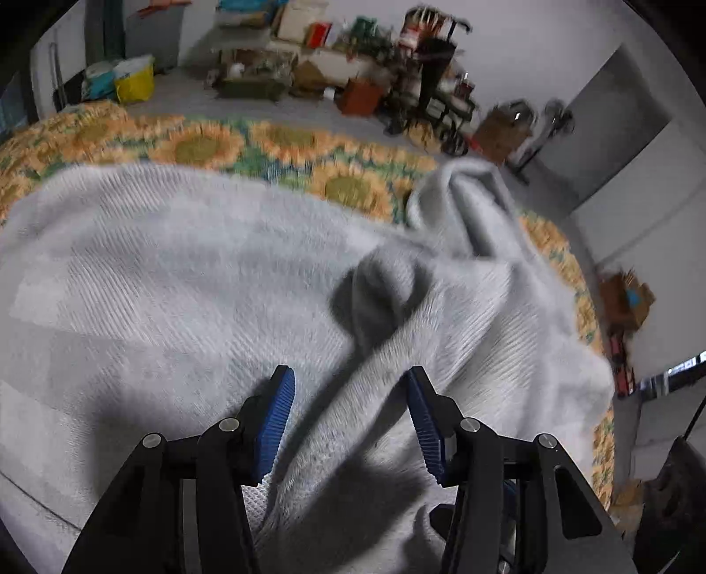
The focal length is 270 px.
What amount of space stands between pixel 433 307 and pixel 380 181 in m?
0.16

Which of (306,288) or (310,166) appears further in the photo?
(310,166)

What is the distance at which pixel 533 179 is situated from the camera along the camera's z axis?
93.51 inches

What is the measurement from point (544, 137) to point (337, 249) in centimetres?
309.1

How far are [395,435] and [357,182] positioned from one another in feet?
0.68

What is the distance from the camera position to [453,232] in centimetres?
23.0

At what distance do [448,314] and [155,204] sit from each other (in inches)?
7.90

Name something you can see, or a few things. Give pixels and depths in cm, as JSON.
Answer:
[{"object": "sunflower-print bedspread", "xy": [282, 146], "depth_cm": 21.6}, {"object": "pale grey ribbed knit garment", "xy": [185, 282], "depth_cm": 13.6}]

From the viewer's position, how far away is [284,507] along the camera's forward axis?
0.337 ft

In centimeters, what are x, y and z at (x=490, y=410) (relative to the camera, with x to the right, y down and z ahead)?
(8.4, 6.5, 13.9)

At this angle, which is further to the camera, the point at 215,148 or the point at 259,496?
the point at 215,148

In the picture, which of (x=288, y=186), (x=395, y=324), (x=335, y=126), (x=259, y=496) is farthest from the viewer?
(x=335, y=126)

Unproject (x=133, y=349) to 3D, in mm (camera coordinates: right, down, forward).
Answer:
(-118, 25, 112)

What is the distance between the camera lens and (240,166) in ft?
0.62

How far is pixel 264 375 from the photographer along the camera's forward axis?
0.14 meters

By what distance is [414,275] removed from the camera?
0.15 m

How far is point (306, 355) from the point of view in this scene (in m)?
0.15

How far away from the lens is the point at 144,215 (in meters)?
0.14
